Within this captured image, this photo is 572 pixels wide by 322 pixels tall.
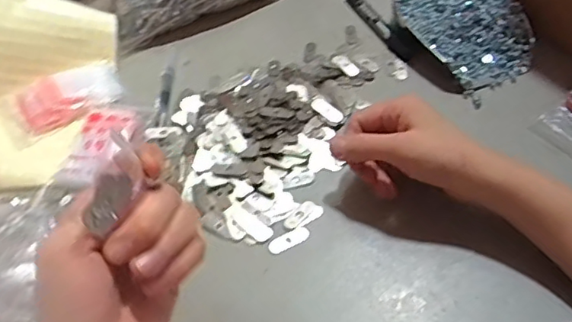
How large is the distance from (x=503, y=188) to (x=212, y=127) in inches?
10.56

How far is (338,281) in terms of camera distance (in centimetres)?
43.9

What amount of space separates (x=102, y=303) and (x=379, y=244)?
230 mm

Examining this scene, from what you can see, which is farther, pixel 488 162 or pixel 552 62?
pixel 552 62

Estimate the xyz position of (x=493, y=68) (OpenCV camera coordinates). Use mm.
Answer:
(217, -97, 571)

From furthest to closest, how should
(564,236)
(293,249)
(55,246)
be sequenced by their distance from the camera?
(293,249), (564,236), (55,246)

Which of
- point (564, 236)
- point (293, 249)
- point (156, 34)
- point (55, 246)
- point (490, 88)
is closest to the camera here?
point (55, 246)

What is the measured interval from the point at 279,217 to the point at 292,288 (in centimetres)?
6.7

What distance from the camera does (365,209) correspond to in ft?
1.57

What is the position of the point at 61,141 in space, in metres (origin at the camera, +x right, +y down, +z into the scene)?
(-0.214, -0.018, 0.568)

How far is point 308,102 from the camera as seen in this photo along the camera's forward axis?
0.55m

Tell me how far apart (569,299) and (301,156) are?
0.837 ft

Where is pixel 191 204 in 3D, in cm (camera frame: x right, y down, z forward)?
(-8.1, 3.8, 49.8)

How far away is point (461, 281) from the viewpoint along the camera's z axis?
42.7 centimetres

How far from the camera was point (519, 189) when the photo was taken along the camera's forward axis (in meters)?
0.40

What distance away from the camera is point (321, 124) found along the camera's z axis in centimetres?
53.8

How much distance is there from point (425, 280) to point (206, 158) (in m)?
0.22

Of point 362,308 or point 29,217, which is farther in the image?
point 29,217

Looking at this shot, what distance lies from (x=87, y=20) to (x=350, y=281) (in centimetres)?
40.3

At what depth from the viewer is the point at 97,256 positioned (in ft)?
1.00

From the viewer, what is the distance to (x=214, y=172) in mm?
507

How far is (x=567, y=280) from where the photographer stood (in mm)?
401

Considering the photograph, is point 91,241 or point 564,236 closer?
point 91,241
